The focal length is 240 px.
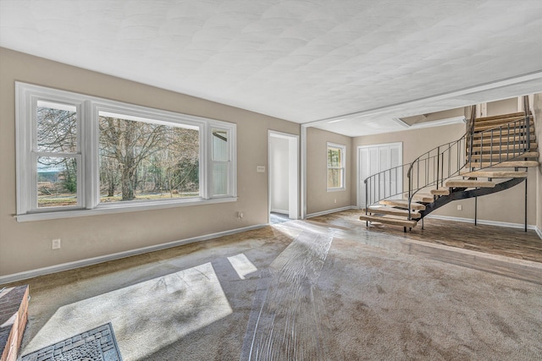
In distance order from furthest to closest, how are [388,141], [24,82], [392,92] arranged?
[388,141], [392,92], [24,82]

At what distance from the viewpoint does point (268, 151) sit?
529 cm

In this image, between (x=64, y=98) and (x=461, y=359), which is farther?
(x=64, y=98)

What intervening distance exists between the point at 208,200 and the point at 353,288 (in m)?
2.81

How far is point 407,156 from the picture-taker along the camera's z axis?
271 inches

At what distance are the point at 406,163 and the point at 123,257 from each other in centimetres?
719

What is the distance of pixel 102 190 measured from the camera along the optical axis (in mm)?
3301

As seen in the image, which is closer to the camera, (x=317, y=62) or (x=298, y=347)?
(x=298, y=347)

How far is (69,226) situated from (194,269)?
1.64 metres

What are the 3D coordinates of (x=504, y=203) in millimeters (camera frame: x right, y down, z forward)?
(5306, 520, 5359)

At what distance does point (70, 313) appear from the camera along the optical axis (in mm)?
2045

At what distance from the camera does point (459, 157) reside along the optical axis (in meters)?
5.91

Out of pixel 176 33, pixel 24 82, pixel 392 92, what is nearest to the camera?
pixel 176 33

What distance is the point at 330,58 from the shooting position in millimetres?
2764

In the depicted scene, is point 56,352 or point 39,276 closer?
point 56,352

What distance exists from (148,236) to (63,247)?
976 millimetres

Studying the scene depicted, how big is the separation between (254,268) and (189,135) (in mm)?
2593

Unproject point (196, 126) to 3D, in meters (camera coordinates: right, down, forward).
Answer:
(-1.34, -0.97, 4.20)

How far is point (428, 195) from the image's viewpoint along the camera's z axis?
5.22 meters

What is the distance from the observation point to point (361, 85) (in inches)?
141

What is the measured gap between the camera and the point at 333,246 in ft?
12.8

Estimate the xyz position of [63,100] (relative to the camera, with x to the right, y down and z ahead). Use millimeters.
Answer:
(-2562, -996, 2916)

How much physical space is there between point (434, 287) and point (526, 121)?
14.2 ft
